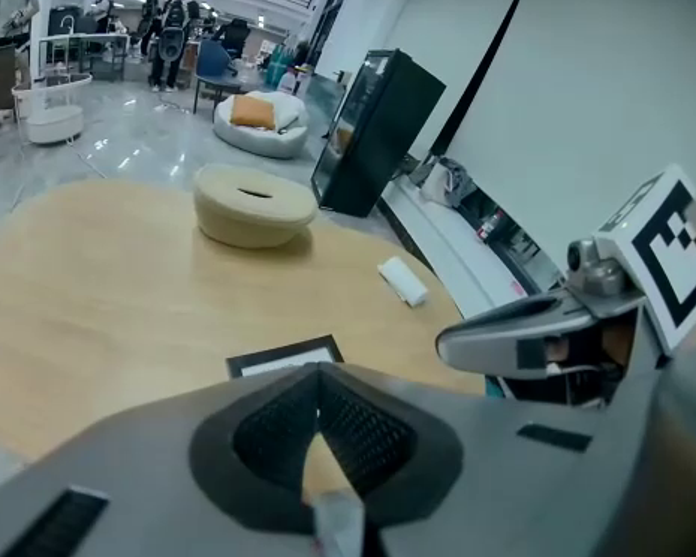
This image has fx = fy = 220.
What's the distance from my viewpoint to pixel column 216, row 253?
Options: 0.33 m | 0.08 m | 0.16 m
Answer: 0.33 m
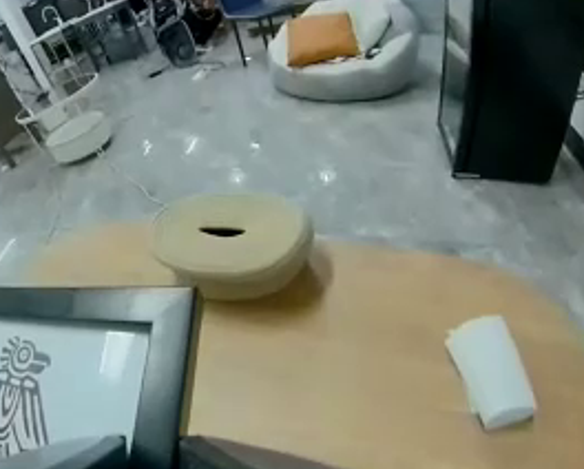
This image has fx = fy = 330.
What's the distance from my viewpoint to pixel column 21, row 175?
Options: 3.00 m | 1.98 m
Answer: 1.98 m
